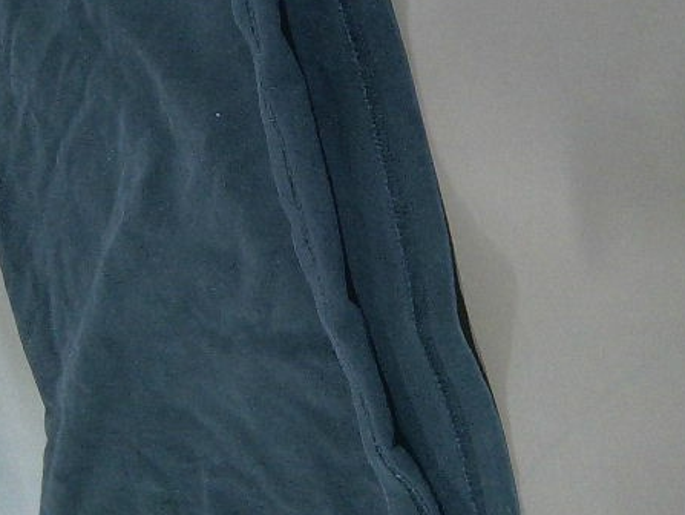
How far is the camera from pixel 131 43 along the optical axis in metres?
0.378

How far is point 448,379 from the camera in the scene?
308 mm

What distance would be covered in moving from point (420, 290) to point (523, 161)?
0.070 metres

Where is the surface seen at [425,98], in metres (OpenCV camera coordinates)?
(0.035, -0.067, 0.294)

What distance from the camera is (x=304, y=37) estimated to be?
315 millimetres

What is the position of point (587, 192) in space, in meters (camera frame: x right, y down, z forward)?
(0.092, -0.025, 0.266)

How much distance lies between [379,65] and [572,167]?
0.091m

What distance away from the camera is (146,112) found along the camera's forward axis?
38.4 cm

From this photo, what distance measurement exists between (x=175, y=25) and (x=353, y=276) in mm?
160

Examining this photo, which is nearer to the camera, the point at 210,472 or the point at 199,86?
the point at 199,86

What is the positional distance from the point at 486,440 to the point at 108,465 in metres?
0.257

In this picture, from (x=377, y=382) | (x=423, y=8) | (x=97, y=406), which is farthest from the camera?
(x=97, y=406)

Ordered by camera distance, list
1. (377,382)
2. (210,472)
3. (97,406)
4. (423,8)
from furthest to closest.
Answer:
(97,406) > (210,472) > (377,382) > (423,8)

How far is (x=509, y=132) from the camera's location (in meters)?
0.278

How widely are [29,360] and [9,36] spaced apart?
0.223m

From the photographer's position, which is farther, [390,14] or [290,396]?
[290,396]

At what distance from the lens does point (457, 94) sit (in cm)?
28.6

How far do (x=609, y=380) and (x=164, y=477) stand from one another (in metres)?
0.271

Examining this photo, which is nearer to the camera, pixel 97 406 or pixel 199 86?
pixel 199 86

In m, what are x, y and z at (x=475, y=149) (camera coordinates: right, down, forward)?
(0.054, -0.044, 0.287)

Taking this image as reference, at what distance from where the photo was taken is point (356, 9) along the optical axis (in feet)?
0.970

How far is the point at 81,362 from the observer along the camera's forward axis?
0.444m

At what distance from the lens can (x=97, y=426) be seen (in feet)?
1.468
